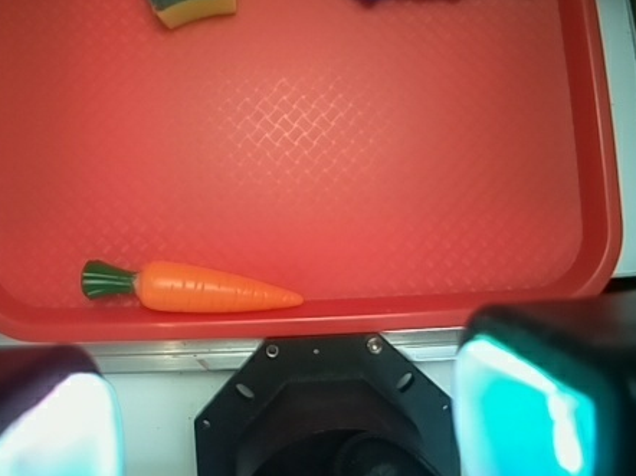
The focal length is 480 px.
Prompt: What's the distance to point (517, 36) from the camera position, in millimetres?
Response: Around 312 millimetres.

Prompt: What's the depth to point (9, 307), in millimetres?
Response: Roughly 271 millimetres from the viewpoint.

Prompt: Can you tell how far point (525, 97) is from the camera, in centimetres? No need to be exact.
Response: Roughly 31 centimetres.

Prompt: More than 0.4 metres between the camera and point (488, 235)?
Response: No.

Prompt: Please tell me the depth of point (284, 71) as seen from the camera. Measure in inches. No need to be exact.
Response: I'd say 12 inches.

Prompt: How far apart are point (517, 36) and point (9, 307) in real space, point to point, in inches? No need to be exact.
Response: The distance is about 14 inches.

